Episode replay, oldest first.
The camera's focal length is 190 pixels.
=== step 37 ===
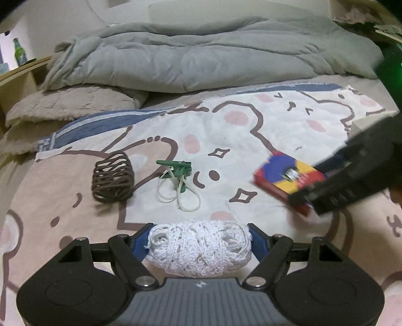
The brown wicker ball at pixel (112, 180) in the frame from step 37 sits 23 cm from the camera.
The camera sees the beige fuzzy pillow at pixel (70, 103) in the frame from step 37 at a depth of 35 cm.
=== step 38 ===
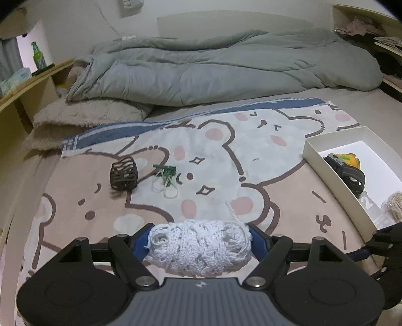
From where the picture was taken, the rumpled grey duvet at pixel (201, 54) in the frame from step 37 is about 49 cm away.
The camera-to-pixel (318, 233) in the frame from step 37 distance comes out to 17 cm.
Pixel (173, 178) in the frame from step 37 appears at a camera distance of 27 cm.
